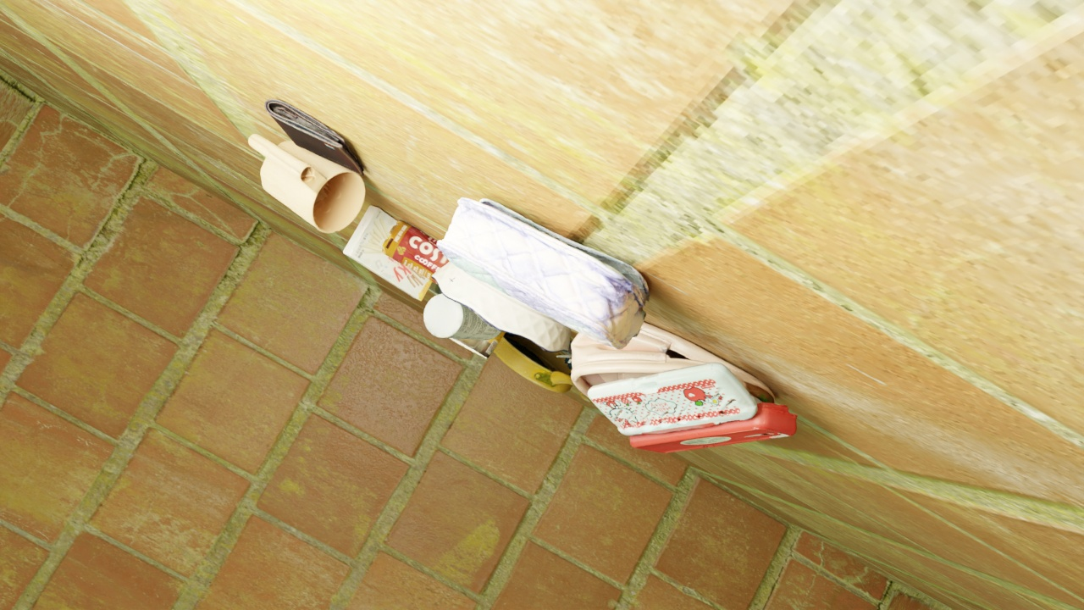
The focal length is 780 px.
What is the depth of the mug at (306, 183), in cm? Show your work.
Endpoints: (248, 142), (364, 200)
Actual span ≈ 16.0 cm
Span in the image = sqrt((364 - 248)^2 + (200 - 142)^2) = 130 px
Distance from the camera = focal length * actual span / span in the image = 780 * 16.0 / 130 = 96.0 cm
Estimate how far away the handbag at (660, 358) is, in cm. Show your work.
Endpoints: (571, 381), (769, 388)
Actual span ≈ 24.1 cm
Span in the image = sqrt((769 - 571)^2 + (388 - 381)^2) = 198 px
Distance from the camera = focal length * actual span / span in the image = 780 * 24.1 / 198 = 94.9 cm
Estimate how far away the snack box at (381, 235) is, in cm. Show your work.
Endpoints: (353, 232), (432, 281)
Actual span ≈ 14.5 cm
Span in the image = sqrt((432 - 353)^2 + (281 - 232)^2) = 93 px
Distance from the camera = focal length * actual span / span in the image = 780 * 14.5 / 93 = 121.6 cm
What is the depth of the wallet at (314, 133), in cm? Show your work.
Endpoints: (265, 108), (363, 165)
Actual span ≈ 12.8 cm
Span in the image = sqrt((363 - 265)^2 + (165 - 108)^2) = 113 px
Distance from the camera = focal length * actual span / span in the image = 780 * 12.8 / 113 = 88.4 cm
